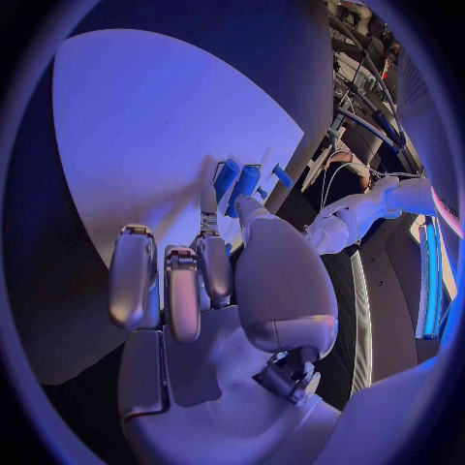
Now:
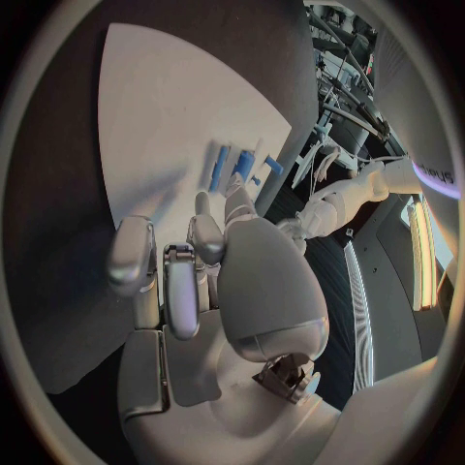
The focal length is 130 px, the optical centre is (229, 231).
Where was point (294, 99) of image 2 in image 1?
[308, 102]
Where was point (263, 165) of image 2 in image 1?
[270, 176]
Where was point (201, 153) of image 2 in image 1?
[193, 172]
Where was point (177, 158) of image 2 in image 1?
[163, 182]
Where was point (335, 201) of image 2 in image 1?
[347, 218]
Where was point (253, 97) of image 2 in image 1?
[260, 100]
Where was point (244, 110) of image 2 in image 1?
[248, 117]
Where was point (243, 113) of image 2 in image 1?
[247, 121]
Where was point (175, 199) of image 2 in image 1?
[166, 222]
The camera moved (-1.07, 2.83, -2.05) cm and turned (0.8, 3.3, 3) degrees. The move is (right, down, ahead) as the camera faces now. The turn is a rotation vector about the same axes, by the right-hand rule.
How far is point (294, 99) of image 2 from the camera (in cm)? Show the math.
In image 1: (308, 102)
Lens distortion: too large to triangulate
Estimated depth ≈ 20.9 cm
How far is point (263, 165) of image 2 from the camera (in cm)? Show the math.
In image 1: (270, 176)
Lens distortion: too large to triangulate
Estimated depth ≈ 27.8 cm
